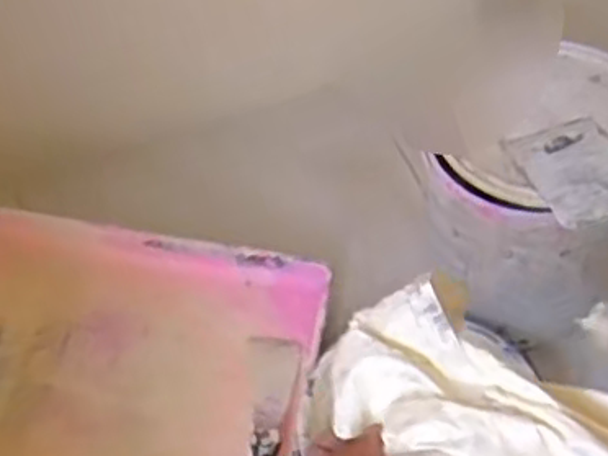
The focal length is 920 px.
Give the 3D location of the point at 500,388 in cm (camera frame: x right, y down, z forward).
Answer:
(9.1, 7.4, 41.6)

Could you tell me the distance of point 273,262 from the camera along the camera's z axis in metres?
0.897

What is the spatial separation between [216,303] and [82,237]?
14.6 centimetres

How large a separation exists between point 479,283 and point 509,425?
0.409m

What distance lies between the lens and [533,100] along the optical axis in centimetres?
77.6

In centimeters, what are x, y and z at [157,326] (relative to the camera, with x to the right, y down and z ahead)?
(-13.9, 9.5, 87.9)

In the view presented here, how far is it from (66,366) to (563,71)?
0.522m

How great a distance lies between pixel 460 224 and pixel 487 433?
37.9 centimetres

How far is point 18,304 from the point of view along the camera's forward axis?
0.921 meters

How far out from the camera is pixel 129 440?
0.809 metres

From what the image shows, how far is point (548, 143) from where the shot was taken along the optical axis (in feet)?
2.421

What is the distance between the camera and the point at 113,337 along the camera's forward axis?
0.879 m

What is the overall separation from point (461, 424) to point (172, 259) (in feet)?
1.752

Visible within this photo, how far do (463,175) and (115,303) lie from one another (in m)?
0.367

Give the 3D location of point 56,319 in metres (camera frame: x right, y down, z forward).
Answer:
(-0.247, 0.093, 0.926)

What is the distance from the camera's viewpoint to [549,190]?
69.7 centimetres

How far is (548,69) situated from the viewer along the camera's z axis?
0.794 m

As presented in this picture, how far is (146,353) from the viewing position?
2.829 ft
